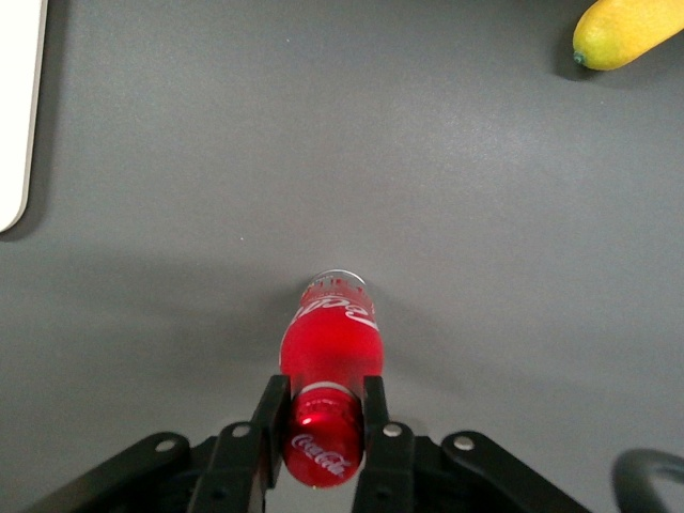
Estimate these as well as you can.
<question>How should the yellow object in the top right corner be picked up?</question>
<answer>Gently, without squeezing hard</answer>
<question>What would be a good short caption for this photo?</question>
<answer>Coca-Cola bottle between black gripper jaws</answer>
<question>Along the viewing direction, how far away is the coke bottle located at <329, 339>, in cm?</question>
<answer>It's 17.3 cm away.</answer>
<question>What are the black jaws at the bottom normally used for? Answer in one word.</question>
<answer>Gripping</answer>
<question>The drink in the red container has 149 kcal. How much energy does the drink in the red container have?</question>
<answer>149 kcal</answer>
